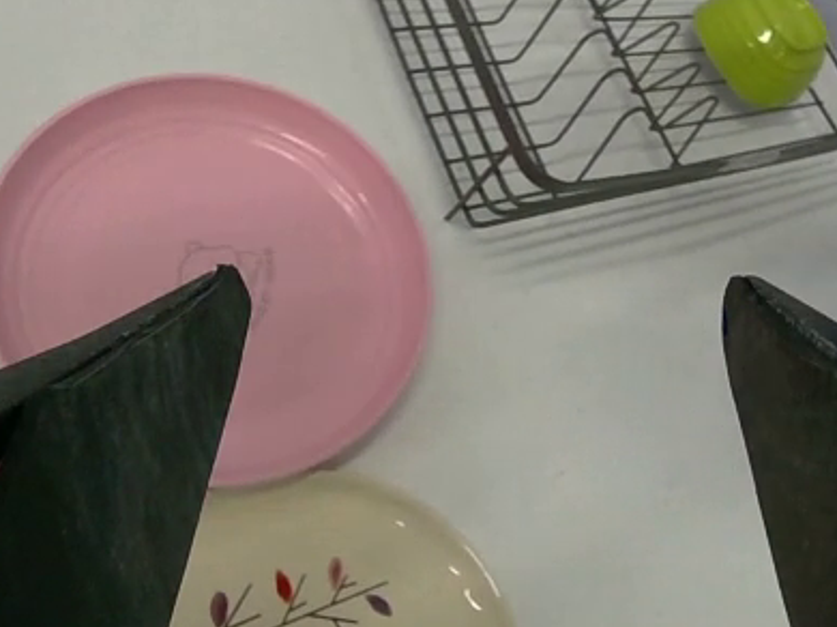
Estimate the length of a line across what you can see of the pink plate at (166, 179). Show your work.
True size ≈ 20.3 cm
Opposite edges: (18, 153), (406, 378)
Size in pixels = √((406 - 18)² + (378 - 153)²) = 449 px
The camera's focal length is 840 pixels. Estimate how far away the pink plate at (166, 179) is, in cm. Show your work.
Depth = focal length · true size / size in pixels = 840 · 20.3 / 449 = 38.0 cm
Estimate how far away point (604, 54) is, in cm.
61.3
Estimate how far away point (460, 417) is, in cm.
43.0
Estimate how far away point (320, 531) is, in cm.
36.6
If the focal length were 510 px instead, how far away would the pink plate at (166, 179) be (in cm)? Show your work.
Depth = focal length · true size / size in pixels = 510 · 20.3 / 449 = 23.1 cm
